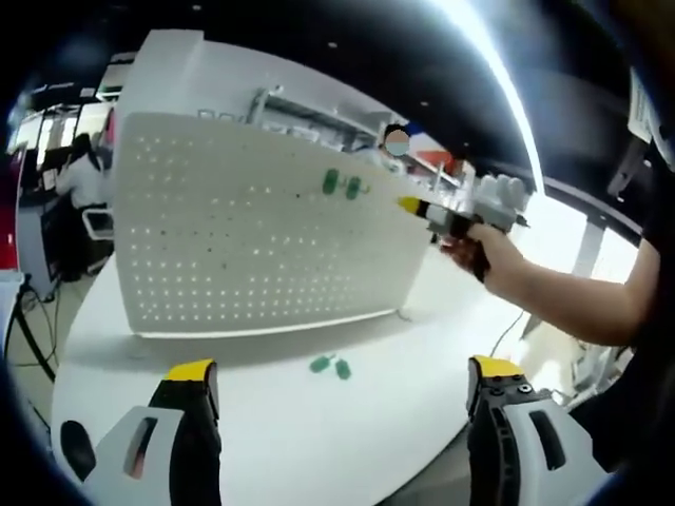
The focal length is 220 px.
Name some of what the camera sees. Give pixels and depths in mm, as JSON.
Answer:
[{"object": "white table", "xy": [316, 422], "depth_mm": 272}, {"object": "upright white perforated pegboard", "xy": [243, 232], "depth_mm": 322}]

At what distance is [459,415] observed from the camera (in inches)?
12.40

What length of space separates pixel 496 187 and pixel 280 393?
44.1 centimetres

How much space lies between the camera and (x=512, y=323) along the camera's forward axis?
807mm

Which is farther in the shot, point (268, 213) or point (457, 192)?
point (457, 192)

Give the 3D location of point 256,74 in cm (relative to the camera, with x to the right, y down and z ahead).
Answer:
(-101.0, -221.6, 188.7)

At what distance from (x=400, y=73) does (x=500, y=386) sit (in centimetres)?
314.1

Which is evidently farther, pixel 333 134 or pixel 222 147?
pixel 333 134

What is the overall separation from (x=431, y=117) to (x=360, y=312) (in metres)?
3.666

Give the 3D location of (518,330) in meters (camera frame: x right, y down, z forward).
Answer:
(0.814, 0.332, 0.749)

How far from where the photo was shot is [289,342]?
42.7 centimetres

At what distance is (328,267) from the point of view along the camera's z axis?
44.7 cm

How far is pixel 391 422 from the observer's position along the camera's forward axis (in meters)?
0.296

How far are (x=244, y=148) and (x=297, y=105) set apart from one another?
7.388 ft

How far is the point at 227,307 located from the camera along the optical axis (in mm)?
358

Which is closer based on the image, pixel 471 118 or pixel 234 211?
pixel 234 211

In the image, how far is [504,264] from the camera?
8.76 inches

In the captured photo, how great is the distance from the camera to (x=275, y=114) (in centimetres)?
219.3
